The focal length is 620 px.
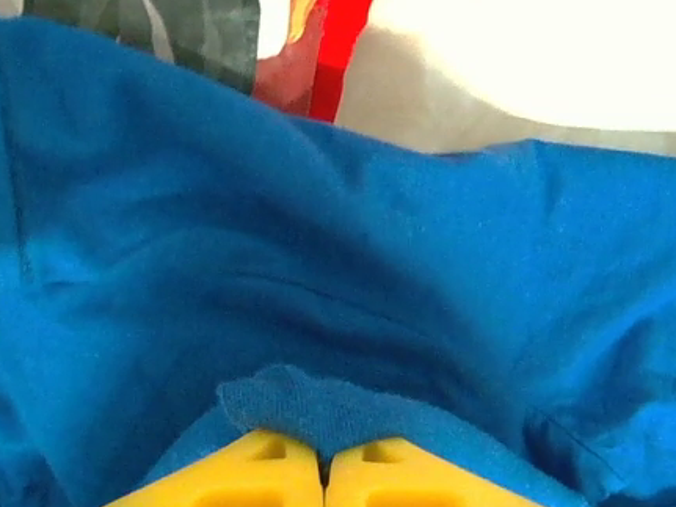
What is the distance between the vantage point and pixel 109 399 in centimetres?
14.6

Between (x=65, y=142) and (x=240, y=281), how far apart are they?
0.168ft

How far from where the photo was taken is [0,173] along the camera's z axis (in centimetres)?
12.4

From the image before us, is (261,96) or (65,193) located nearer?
(65,193)

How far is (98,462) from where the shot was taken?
150mm

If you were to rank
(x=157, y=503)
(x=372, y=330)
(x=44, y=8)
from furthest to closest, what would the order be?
(x=372, y=330), (x=44, y=8), (x=157, y=503)

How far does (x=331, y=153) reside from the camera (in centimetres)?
15.5

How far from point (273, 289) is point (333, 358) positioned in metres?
0.026

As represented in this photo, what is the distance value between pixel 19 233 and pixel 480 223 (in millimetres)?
120

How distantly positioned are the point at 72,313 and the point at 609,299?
0.578ft

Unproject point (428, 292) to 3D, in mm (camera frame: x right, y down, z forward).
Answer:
(25, 11, 173)

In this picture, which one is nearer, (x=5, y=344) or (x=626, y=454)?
(x=5, y=344)

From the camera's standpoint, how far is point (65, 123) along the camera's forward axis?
5.05 inches

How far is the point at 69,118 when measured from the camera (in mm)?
128

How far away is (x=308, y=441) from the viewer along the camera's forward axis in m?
0.085

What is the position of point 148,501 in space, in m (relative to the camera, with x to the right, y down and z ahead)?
(-0.021, 0.027, 0.068)

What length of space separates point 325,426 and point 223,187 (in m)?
0.074

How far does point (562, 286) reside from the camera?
0.217m

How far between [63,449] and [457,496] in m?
0.112

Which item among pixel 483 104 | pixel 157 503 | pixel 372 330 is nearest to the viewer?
pixel 157 503

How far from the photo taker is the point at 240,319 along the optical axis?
154 millimetres

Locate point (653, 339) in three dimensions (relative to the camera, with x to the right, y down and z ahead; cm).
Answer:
(11.4, 3.1, 22.6)

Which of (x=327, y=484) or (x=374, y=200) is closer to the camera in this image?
(x=327, y=484)
